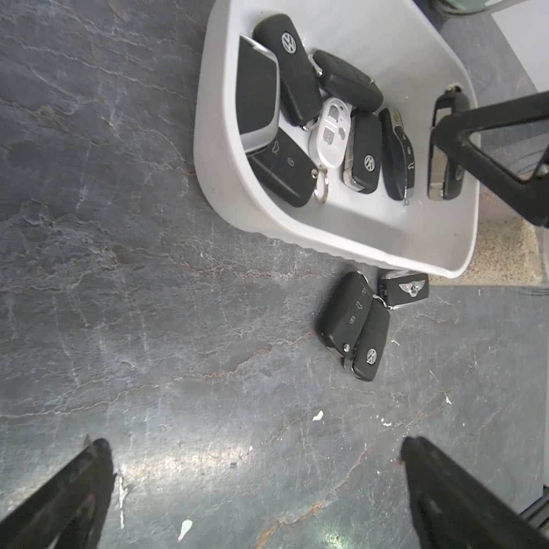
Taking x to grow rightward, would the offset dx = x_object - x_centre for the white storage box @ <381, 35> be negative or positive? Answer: positive
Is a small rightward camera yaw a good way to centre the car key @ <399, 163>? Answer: yes
